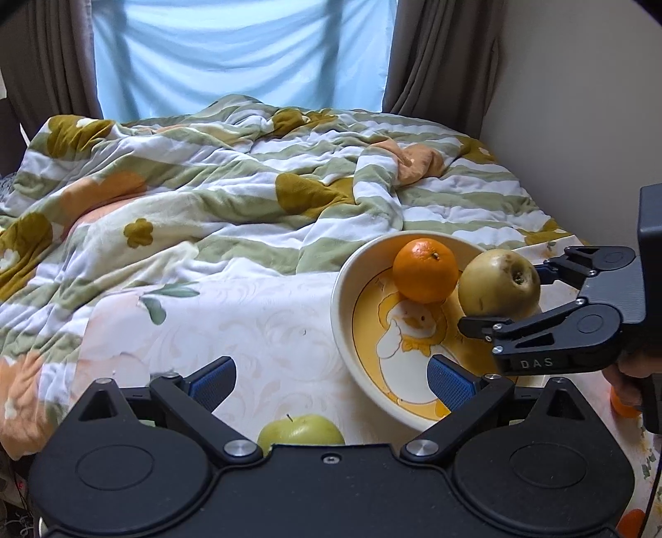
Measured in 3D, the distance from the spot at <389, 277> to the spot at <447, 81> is 1252 mm.
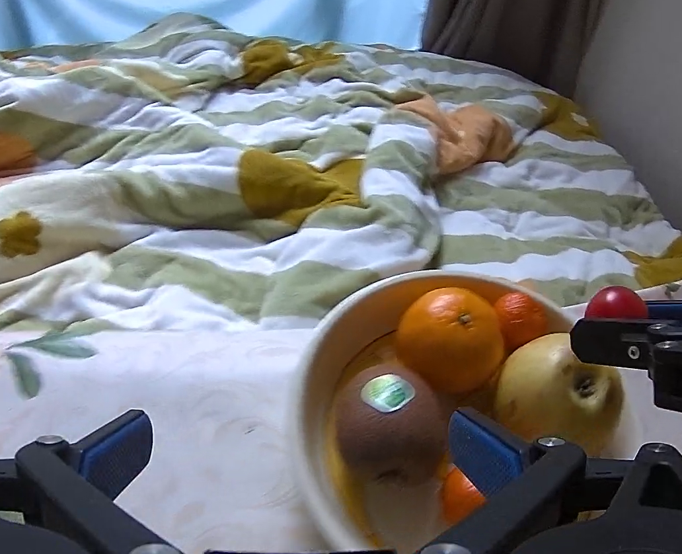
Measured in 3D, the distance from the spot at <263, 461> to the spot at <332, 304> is 259 mm.
